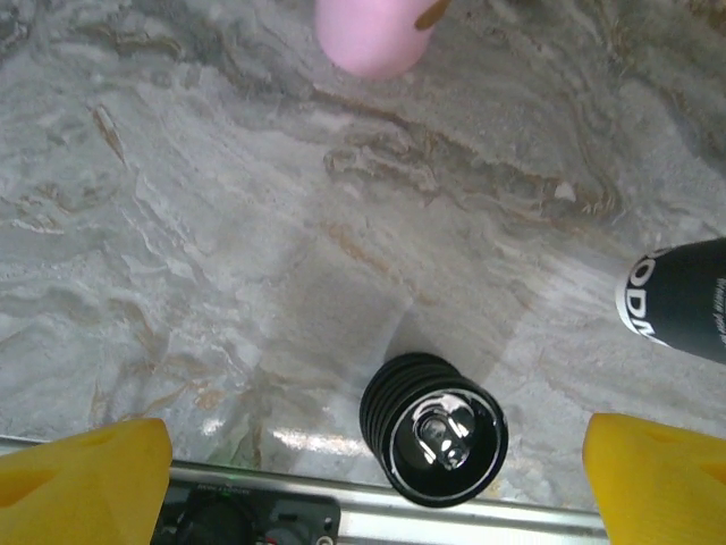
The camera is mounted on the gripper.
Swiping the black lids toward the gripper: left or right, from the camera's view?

Left

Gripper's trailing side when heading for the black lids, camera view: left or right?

Left

